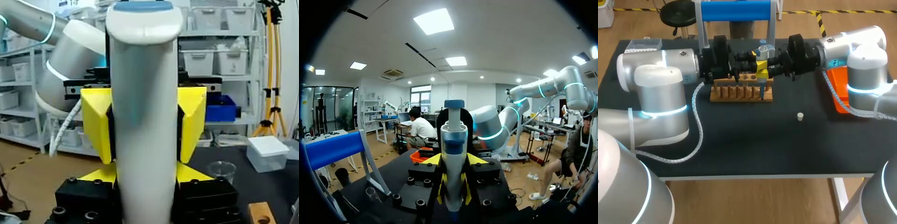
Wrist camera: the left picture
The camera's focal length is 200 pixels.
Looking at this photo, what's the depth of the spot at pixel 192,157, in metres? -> about 0.652 metres
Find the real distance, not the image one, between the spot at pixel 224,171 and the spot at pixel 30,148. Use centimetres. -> about 278.6 centimetres
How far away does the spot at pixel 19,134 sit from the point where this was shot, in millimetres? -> about 2459 millimetres
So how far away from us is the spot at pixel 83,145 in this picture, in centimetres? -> about 224.4 centimetres
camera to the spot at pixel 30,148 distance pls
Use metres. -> about 2.438 metres
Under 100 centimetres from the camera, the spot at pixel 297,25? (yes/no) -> no
